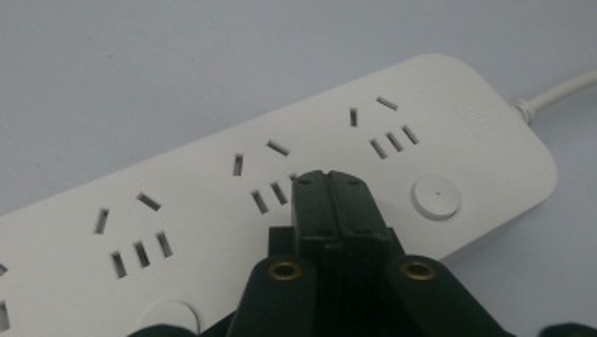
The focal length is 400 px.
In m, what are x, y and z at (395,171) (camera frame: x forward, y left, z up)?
(0.126, -0.030, -0.001)

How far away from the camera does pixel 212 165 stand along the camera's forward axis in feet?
0.398

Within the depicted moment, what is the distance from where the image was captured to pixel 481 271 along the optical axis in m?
0.146

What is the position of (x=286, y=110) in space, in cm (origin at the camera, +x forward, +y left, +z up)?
(13.4, 0.4, 1.9)

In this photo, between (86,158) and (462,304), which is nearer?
(462,304)

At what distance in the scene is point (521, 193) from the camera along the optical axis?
0.127 m

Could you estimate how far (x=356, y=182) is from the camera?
0.093 m

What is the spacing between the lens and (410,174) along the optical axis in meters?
0.126

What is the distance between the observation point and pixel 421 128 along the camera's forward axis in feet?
0.444

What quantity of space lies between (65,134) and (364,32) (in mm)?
143

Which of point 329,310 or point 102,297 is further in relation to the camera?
point 102,297

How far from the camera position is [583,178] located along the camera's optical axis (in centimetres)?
17.0

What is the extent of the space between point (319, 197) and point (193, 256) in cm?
4.2

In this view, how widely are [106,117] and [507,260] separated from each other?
0.165 m

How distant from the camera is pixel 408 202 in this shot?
121 millimetres

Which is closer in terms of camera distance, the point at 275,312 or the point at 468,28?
the point at 275,312

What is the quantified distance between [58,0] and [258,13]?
0.099m
